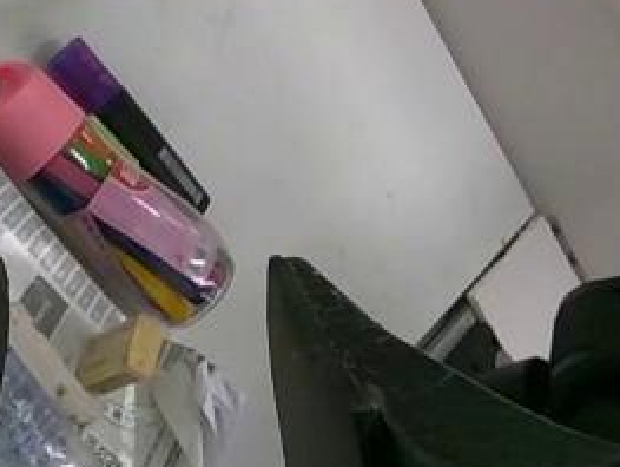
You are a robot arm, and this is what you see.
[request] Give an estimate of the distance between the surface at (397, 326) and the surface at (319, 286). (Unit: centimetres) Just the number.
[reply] 45.8
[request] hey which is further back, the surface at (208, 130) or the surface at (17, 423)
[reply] surface at (208, 130)
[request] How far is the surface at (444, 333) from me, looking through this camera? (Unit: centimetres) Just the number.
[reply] 62.8
